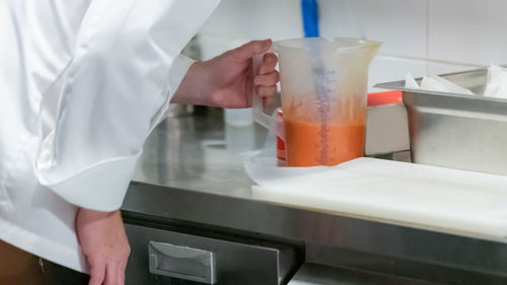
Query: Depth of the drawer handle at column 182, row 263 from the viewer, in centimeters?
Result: 222.7 cm
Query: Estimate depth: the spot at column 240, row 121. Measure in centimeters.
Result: 274.3 cm
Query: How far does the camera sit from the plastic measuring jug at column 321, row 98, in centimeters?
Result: 217.3 cm
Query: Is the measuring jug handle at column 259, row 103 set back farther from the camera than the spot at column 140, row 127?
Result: yes
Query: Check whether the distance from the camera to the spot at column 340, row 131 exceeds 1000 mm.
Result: yes
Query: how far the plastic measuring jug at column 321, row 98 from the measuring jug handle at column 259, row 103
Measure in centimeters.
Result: 15.1 cm
